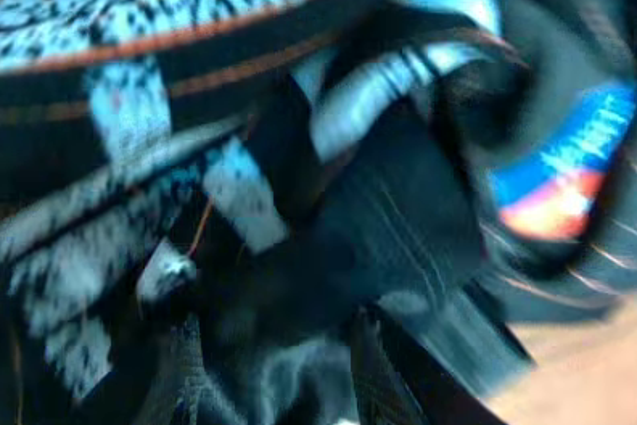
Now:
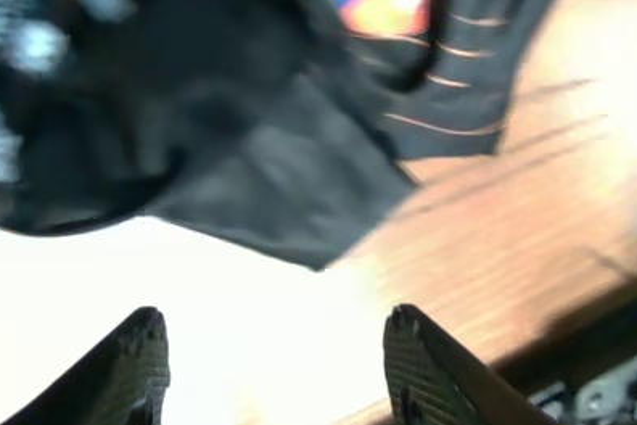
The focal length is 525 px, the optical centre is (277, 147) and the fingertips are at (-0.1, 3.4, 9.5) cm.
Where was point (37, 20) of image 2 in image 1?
[175, 241]
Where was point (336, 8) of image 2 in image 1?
[499, 208]
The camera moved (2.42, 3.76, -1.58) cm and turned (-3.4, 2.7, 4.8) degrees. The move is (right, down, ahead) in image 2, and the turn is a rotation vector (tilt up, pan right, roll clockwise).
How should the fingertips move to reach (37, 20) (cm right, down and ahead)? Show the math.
In image 1: (175, 241)
Lens distortion: small
Corrected for the turn = (175, 241) rotated by (3.4, -2.7, -4.8) degrees = (157, 219)
Shift in y = 219 - 20 = 199 px
Pixels from centre = 219 - 147 = 72 px
Depth = (focal length * move down - pixels from centre * move ahead) / shift = (525 * 3.76 - 72 * (-1.58)) / 199 = (1974 - (-113.76)) / 199 = 2087.76 / 199 = 10.5 cm
Right of the camera = (x - centre x) * depth / focal length = (37 - 277) * 10.5 / 525 = -4.8 cm
Down from the camera = (y - centre y) * depth / focal length = (20 - 147) * 10.5 / 525 = -2.5 cm
From the fingertips = (right, down, depth) - fingertips = (-4.8, -2.5, 10.5) - (-0.1, 3.4, 9.5) = (-4.7, -5.9, 1.0) cm
Between the fingers? no
